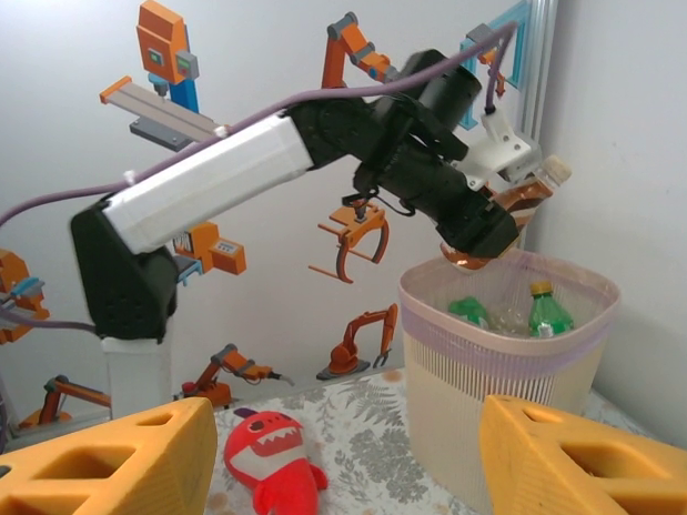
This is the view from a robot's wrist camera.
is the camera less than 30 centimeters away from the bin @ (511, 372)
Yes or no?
No
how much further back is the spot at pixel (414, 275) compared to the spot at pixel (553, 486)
Just about 57.7 centimeters.
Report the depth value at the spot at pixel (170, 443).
7.2 centimeters, roughly.
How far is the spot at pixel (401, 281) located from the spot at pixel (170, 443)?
Approximately 54.0 centimeters.
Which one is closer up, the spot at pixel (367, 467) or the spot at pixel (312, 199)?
That would be the spot at pixel (367, 467).
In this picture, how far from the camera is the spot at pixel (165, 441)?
7.2 centimeters from the camera.
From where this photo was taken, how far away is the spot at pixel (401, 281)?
The camera is 60.2 centimeters from the spot at pixel (401, 281).
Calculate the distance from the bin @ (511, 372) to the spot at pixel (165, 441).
~47.7 centimeters
